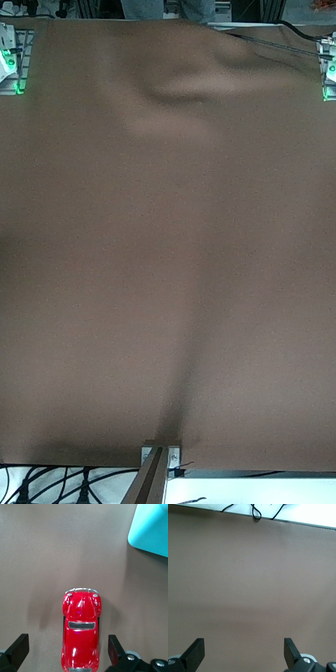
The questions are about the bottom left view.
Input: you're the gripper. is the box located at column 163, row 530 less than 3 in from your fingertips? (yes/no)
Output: No.
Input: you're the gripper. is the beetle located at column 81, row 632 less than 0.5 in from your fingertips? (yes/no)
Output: No.
